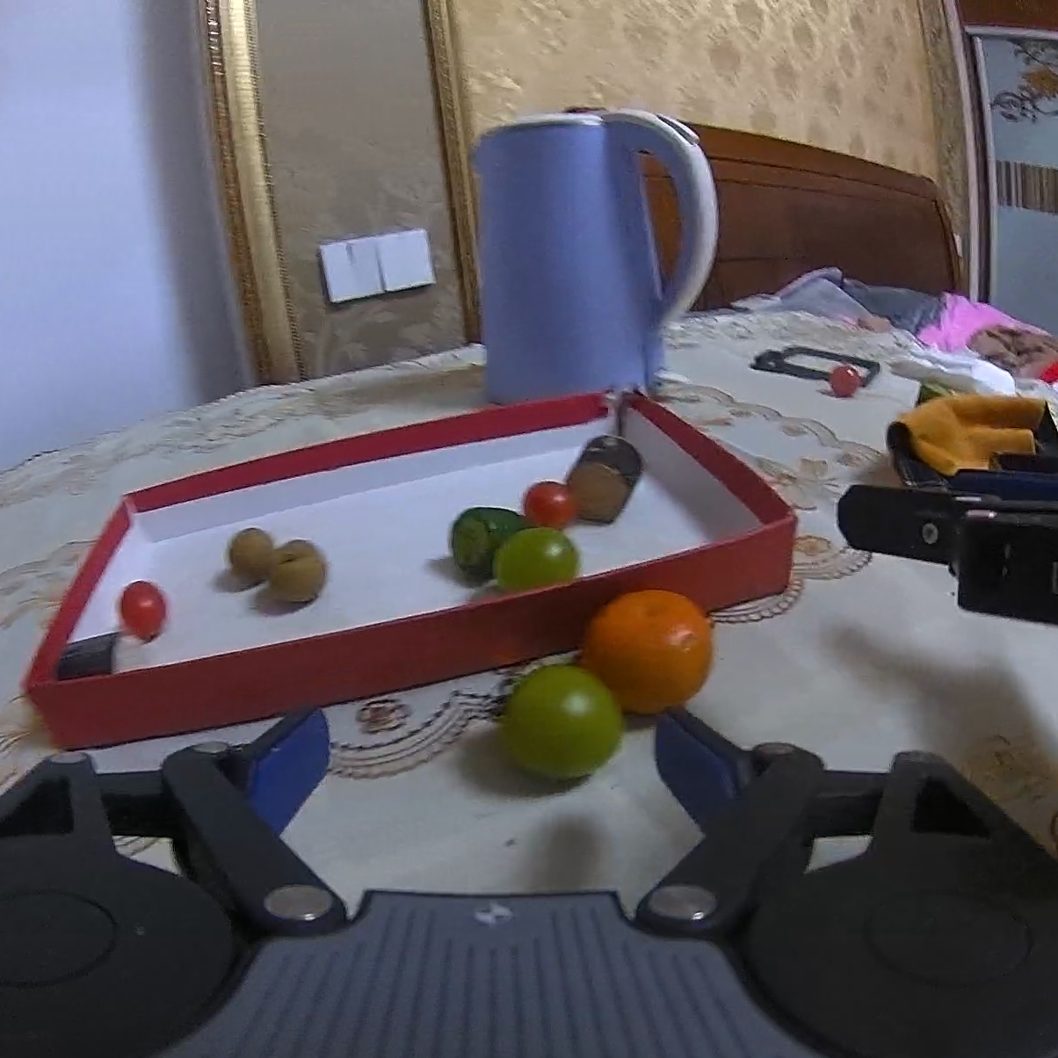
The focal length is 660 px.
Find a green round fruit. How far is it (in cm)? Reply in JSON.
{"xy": [535, 558], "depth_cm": 25.3}
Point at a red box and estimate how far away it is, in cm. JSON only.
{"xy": [379, 655], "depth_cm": 22.0}
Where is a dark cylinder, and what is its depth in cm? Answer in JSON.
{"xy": [602, 479], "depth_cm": 31.1}
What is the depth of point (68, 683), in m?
0.196
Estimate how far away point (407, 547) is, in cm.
32.2
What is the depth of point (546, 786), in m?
0.189
